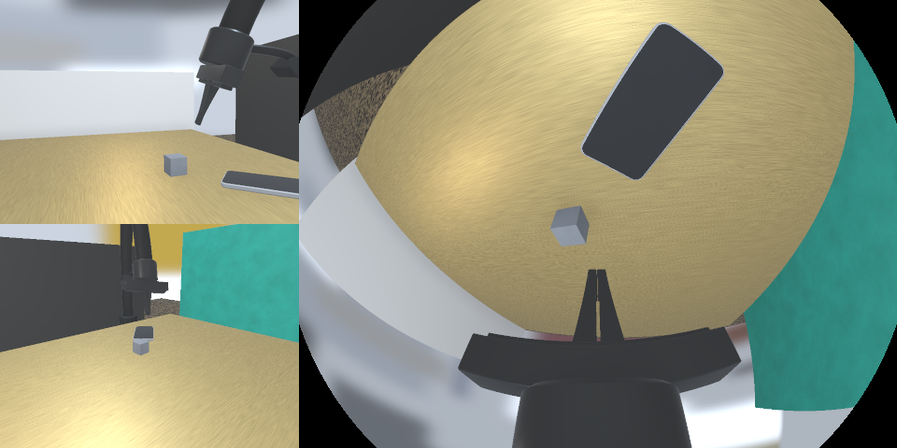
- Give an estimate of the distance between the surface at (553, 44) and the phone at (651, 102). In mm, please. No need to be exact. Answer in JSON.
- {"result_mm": 99}
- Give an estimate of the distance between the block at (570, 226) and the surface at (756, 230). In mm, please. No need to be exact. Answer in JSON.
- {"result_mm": 280}
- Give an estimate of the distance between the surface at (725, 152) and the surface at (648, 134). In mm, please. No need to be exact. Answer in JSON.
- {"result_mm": 88}
